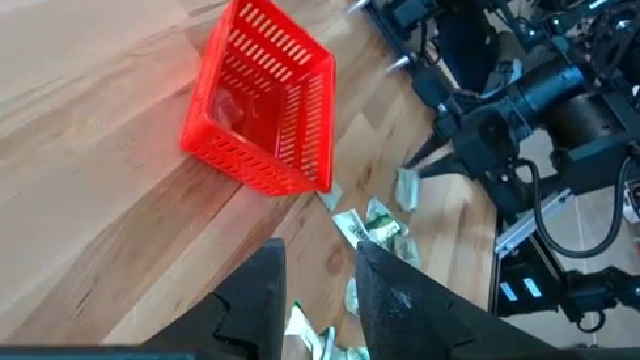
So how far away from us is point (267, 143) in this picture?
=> Approx. 0.368 m
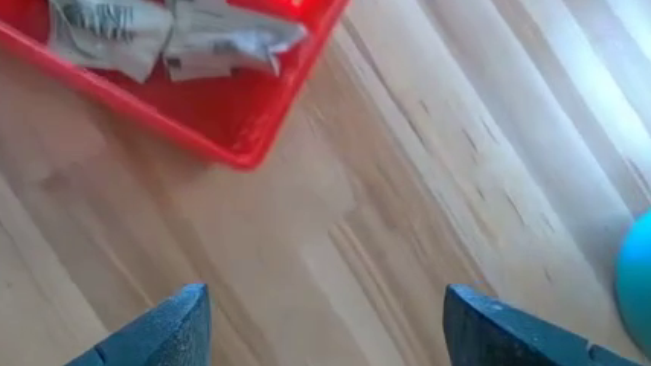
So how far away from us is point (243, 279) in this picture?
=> Approx. 0.219 m
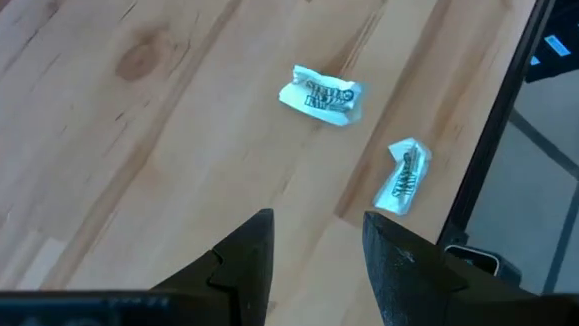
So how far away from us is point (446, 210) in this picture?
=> Approx. 0.263 m
